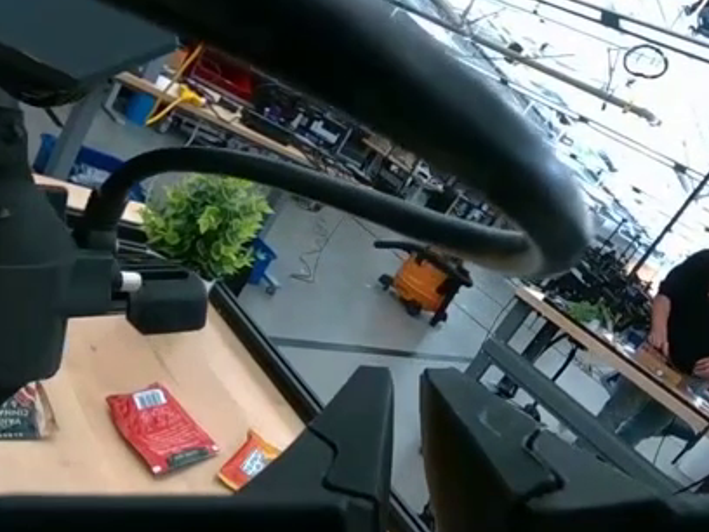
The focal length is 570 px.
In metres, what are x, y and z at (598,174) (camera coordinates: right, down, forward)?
(1.826, -0.680, 4.209)

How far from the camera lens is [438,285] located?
405.6cm

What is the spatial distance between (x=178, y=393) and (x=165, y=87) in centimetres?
190.9

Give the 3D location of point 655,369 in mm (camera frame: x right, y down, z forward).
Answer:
(1249, 429, 2305)

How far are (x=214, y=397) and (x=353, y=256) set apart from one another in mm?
4107

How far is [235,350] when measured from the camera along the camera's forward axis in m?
0.575

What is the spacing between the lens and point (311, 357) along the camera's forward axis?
2679mm

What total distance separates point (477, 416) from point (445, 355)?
12.335 feet

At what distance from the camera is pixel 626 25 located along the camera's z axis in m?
3.856

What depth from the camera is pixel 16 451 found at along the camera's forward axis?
32.7 centimetres

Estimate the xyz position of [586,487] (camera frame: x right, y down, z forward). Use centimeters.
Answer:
(2.4, 2.3, 5.7)

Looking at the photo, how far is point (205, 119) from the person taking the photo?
2.286 meters

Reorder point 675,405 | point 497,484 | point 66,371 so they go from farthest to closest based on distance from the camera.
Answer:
1. point 675,405
2. point 66,371
3. point 497,484

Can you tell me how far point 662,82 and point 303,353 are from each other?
3.167 meters

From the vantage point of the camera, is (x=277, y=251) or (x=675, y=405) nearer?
(x=675, y=405)

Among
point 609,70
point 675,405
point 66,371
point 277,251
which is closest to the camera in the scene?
point 66,371

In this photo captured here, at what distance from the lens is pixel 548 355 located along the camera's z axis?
10.042 feet

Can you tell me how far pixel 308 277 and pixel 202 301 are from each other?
3.375 meters

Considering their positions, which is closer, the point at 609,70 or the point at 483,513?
the point at 483,513

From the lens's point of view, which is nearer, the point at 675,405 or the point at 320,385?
the point at 675,405

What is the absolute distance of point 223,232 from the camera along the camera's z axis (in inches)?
19.79

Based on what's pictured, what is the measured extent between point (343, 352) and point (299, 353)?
0.353 meters

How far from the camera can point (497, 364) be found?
273.8cm
